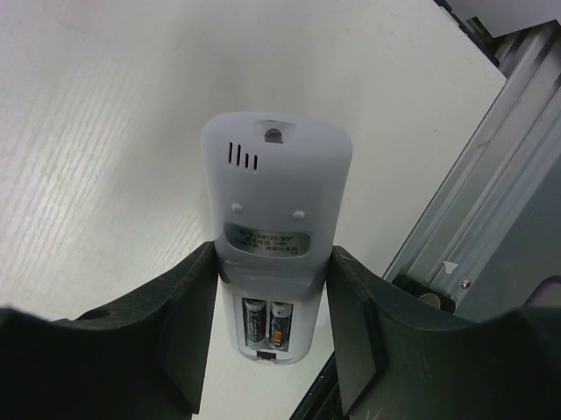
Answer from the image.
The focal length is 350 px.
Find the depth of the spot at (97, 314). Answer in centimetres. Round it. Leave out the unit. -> 7
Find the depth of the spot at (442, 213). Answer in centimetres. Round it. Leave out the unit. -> 26
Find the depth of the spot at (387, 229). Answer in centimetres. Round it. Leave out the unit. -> 25
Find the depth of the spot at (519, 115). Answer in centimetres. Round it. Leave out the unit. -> 26
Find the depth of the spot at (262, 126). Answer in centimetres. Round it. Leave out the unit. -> 10
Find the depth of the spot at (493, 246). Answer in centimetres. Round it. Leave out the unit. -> 29
